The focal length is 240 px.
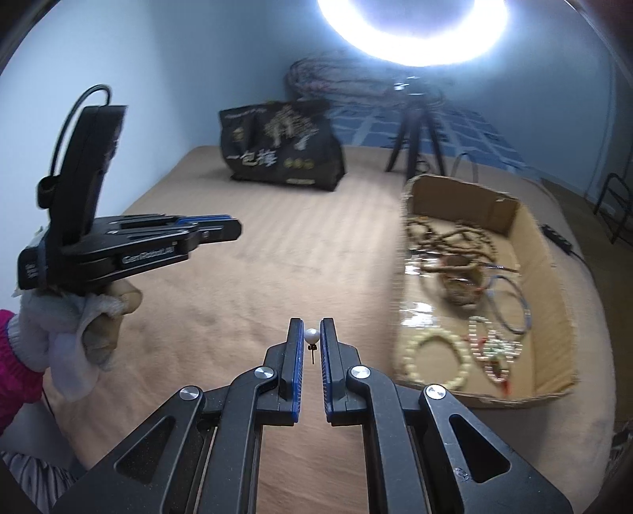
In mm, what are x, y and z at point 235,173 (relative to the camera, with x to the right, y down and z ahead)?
(-154, -182, 454)

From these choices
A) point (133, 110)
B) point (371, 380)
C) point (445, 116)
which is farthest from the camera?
point (445, 116)

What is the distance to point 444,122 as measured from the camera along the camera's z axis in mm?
732

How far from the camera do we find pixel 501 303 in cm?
19.9

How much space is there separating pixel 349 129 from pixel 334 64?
0.483 m

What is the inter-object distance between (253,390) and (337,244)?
24.2 centimetres

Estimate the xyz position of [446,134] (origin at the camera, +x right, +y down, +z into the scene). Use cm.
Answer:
(43.7, -41.6, 62.0)

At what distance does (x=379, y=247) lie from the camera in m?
0.282

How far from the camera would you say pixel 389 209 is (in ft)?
1.101

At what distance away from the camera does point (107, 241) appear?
0.320 feet

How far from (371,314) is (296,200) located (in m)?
0.227

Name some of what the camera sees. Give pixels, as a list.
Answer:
- cardboard box (550,276)

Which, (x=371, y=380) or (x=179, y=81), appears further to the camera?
(x=179, y=81)

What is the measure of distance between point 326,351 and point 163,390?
0.651 feet

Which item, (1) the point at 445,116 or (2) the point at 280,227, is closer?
(2) the point at 280,227

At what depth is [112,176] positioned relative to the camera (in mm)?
406

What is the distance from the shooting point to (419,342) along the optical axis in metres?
0.186

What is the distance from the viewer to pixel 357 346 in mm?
202
